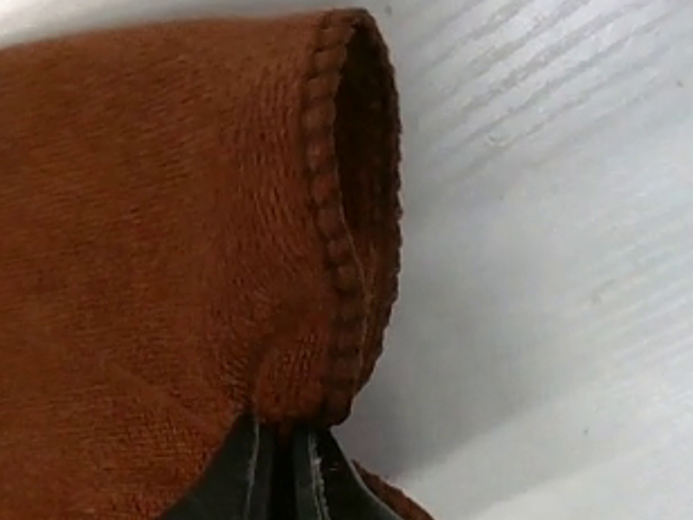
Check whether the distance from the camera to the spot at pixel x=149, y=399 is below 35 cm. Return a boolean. true
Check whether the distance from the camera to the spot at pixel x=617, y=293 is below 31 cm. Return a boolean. true
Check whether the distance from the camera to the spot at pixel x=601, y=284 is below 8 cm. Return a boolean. false
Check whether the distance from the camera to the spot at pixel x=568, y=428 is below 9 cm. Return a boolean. false
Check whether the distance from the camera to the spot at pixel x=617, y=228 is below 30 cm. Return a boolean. true
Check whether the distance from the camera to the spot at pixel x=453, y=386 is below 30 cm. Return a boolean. true
